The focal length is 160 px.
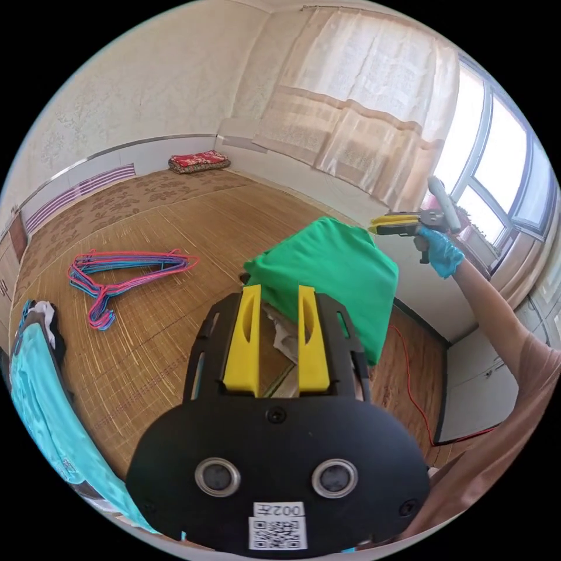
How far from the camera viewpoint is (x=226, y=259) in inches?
21.58

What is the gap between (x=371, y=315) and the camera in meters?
0.237

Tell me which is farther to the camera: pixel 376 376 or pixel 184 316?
pixel 376 376

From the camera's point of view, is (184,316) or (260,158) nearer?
(184,316)

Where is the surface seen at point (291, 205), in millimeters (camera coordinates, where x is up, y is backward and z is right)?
(525, -1012, 52)

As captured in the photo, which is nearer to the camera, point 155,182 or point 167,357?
point 167,357

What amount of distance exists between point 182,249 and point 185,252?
0.024 meters

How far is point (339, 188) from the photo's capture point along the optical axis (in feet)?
3.546

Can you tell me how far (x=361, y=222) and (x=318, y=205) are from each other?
0.350m

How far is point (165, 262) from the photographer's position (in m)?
0.414

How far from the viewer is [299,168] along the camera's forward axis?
1153 mm

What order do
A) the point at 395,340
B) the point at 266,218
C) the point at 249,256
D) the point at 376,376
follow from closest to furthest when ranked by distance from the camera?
the point at 249,256, the point at 266,218, the point at 376,376, the point at 395,340

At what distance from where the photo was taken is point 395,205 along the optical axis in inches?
36.50

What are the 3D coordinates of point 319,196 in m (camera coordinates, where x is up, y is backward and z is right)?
(0.711, -1.190, 0.282)

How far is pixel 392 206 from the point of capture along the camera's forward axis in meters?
0.935

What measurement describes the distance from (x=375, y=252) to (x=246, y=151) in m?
1.657

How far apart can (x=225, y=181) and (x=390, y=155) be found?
1.241 metres

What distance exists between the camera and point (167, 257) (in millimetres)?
411

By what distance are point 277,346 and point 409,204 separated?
126.6 cm

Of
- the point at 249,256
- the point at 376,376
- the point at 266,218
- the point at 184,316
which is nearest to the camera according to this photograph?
the point at 184,316

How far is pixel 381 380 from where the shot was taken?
92.7 cm

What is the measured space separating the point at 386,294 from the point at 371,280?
42mm

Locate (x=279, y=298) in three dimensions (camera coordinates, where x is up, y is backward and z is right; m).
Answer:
(-0.022, -0.285, -0.008)
